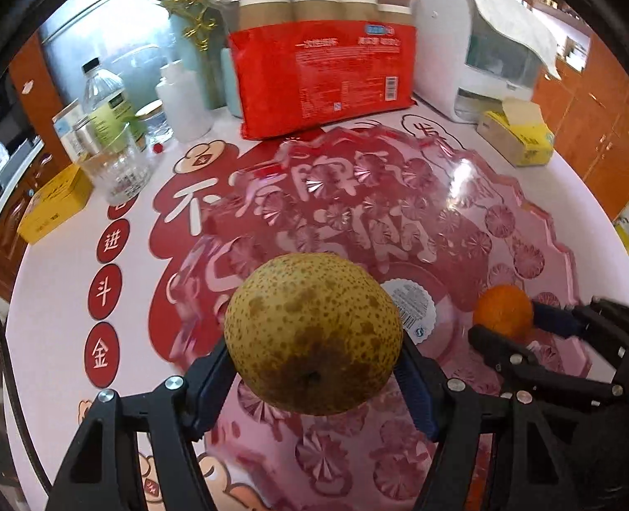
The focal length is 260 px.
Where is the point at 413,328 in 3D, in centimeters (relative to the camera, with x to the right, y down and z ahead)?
(7.2, 5.2, 16.9)

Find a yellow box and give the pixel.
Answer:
(53,205)

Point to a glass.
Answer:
(119, 170)

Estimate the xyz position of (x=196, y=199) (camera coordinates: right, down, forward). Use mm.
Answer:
(-129, -62, 252)

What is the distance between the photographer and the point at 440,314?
0.175 meters

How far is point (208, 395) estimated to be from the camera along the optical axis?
2.70 inches

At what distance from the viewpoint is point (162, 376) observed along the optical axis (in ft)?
0.505

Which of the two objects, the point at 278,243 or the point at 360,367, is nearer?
the point at 360,367

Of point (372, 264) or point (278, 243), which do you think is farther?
point (372, 264)

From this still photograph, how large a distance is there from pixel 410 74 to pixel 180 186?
37.4 cm

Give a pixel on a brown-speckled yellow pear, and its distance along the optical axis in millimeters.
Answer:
(314,333), 71 millimeters

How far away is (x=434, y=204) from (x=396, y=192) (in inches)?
1.43

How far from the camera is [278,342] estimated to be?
2.76 inches

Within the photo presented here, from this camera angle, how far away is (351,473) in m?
0.119

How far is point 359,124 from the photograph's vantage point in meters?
0.327

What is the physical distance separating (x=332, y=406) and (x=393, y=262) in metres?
0.145

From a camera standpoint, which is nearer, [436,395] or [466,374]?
[436,395]

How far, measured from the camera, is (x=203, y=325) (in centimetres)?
11.5

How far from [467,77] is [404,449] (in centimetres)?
45.5

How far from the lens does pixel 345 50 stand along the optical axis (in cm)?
23.7
